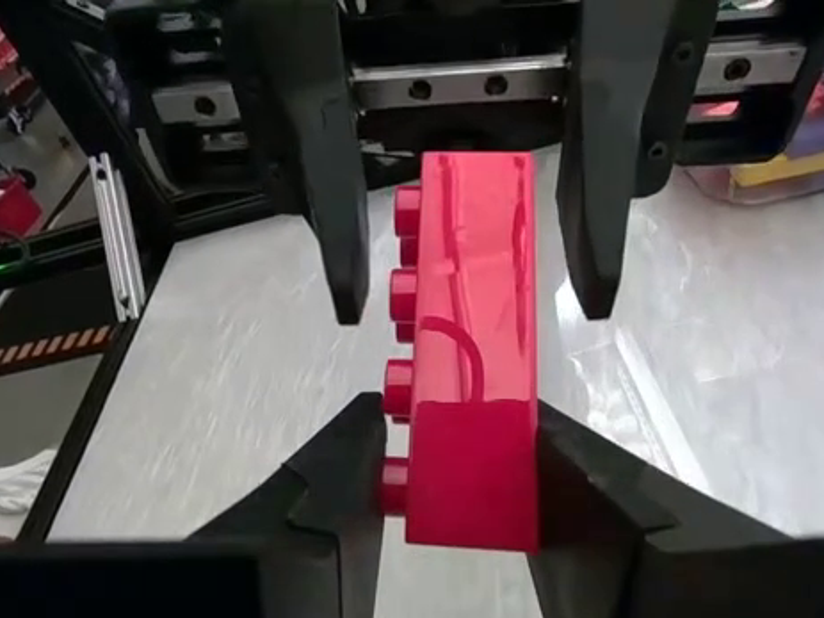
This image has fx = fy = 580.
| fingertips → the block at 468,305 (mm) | 25 |
